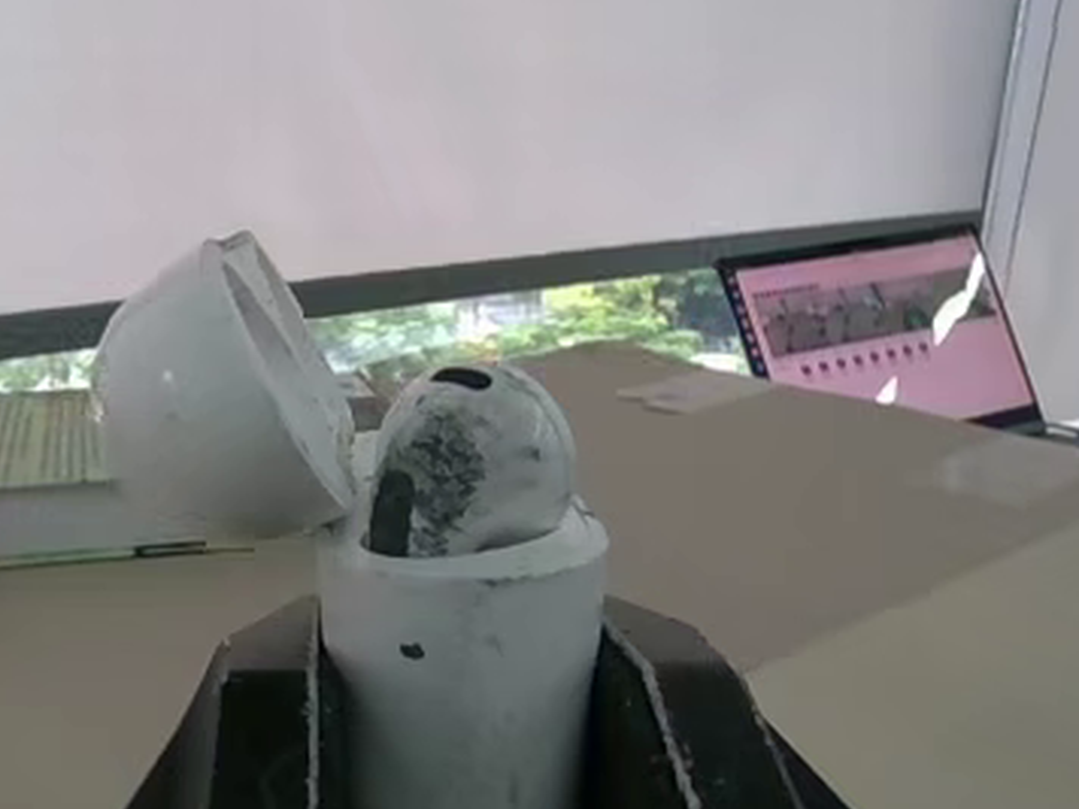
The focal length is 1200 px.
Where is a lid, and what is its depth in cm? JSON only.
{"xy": [225, 416], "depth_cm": 7.5}
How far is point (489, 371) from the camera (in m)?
0.081
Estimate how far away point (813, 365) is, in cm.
98.7
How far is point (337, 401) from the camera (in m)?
0.083
